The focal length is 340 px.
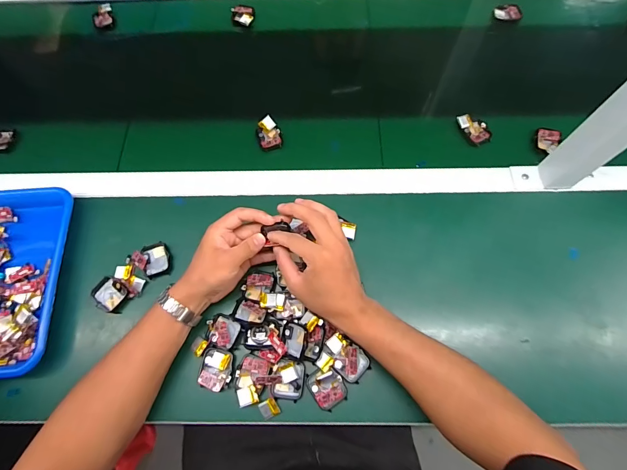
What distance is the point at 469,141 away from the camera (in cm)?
52.3

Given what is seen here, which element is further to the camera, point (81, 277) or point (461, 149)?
point (461, 149)

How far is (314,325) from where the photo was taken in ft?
1.341

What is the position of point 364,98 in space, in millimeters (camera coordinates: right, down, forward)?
(192, -517, 1290)

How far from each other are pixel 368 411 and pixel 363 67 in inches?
45.95

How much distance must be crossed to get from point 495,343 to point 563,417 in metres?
0.102

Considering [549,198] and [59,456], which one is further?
[549,198]

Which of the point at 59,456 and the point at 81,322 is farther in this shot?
the point at 81,322

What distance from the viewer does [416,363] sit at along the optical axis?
1.165 ft

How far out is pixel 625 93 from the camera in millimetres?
356

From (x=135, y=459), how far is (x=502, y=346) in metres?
0.988

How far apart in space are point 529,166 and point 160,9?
0.694 m

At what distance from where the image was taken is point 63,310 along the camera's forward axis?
17.72 inches

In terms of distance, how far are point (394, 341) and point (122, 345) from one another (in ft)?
0.980

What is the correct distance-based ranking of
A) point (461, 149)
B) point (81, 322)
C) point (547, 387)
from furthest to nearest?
point (461, 149)
point (81, 322)
point (547, 387)

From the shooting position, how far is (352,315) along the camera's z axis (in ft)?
1.230

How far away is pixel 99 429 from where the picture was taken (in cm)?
34.9

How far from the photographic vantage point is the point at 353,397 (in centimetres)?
40.3

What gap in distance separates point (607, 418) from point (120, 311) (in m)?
0.596

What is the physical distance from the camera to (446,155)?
523mm

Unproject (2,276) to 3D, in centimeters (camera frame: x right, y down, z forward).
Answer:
(-41.1, 5.5, 45.0)

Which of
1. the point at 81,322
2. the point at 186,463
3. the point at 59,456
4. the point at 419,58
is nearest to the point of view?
the point at 59,456

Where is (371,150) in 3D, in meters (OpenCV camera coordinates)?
(0.089, -0.130, 0.522)
